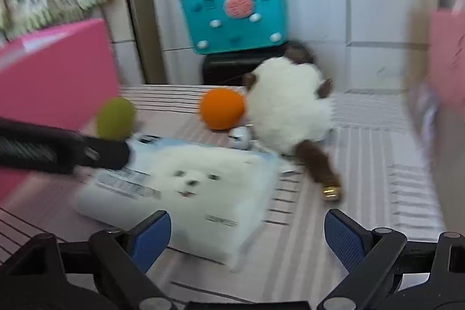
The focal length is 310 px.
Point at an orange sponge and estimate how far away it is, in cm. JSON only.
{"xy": [221, 108], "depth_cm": 27.2}
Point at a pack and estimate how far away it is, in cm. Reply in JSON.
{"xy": [187, 186], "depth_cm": 19.7}
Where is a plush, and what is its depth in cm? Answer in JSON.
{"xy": [288, 107], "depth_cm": 22.4}
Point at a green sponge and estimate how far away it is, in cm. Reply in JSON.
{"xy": [115, 119], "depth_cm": 27.8}
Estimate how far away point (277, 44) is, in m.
0.880
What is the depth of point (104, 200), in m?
0.196
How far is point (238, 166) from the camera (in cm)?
21.1
